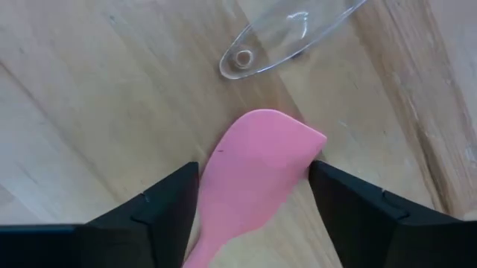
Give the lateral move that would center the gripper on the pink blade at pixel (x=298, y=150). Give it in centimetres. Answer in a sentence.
The left/right gap between the gripper fingers and the pink blade at pixel (x=298, y=150) measures 1.1 centimetres to the right.
